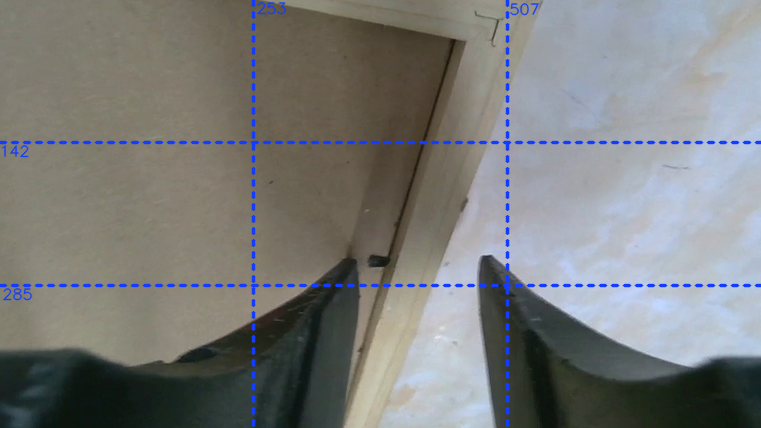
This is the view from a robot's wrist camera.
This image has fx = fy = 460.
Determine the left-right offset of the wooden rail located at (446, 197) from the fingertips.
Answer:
0.9 centimeters right
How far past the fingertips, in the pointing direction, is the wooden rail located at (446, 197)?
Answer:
1.3 centimeters
